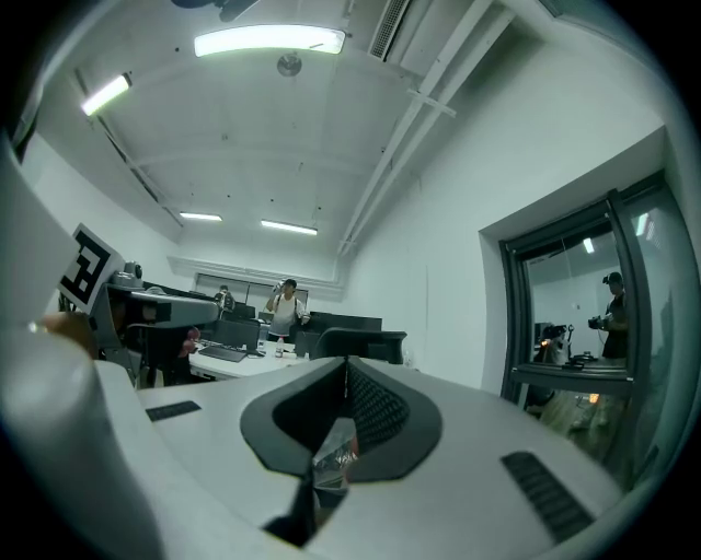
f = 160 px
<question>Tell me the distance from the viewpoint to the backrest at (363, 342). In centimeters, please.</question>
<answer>It's 51.5 centimeters away.</answer>
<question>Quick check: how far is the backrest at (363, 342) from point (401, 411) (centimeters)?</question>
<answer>My estimate is 47.7 centimeters.</answer>
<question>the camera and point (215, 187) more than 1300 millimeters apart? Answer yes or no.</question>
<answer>Yes</answer>
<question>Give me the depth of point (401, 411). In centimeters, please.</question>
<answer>It's roughly 6.2 centimeters from the lens.</answer>
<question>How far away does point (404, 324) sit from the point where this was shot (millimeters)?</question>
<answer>It's roughly 1628 millimeters from the lens.</answer>
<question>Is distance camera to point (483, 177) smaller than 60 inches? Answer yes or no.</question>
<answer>Yes</answer>
